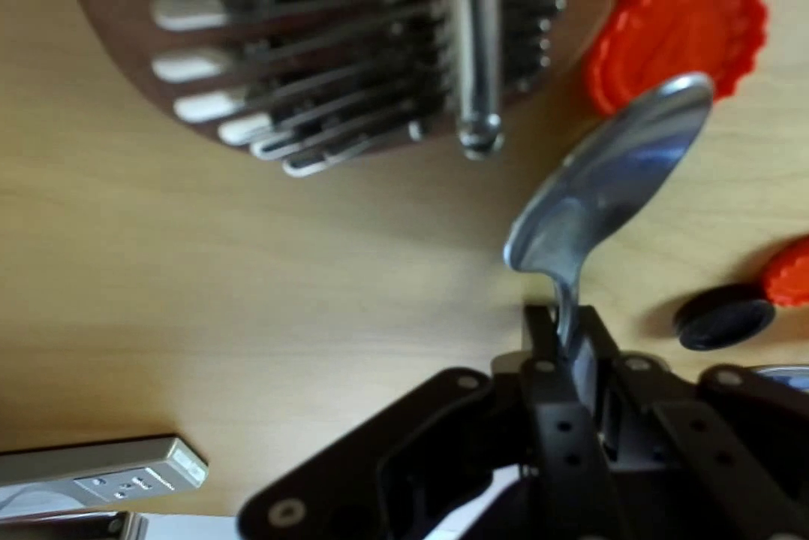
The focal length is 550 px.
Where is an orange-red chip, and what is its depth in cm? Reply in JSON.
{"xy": [666, 38], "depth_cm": 9.9}
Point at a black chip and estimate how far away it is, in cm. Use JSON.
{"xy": [729, 312], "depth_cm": 17.4}
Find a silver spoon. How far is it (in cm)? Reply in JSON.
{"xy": [605, 181], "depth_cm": 11.6}
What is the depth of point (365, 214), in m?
0.130
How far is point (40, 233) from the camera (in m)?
0.121
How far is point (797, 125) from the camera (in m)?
0.123
